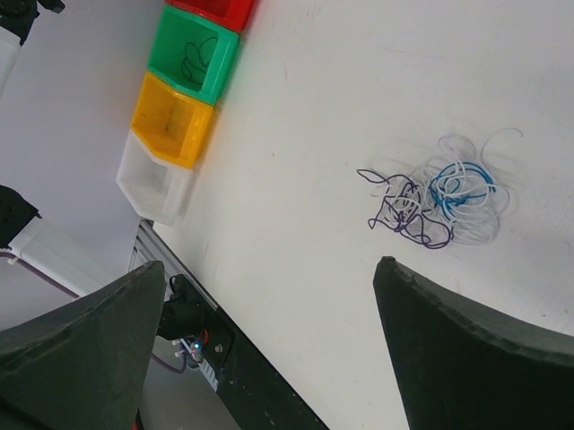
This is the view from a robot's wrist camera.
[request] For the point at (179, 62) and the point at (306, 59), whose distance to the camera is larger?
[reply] The farther one is the point at (179, 62).
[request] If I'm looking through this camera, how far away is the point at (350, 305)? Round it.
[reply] That's 47 centimeters.
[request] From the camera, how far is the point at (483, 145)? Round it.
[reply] Maybe 37 centimeters.
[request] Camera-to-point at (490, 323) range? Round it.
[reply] Estimated at 8 centimeters.
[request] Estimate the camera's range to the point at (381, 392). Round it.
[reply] Looks like 43 centimeters.
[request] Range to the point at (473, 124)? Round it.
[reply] It's about 38 centimeters away.
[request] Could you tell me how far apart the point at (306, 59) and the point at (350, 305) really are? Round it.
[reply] Estimated: 34 centimeters.
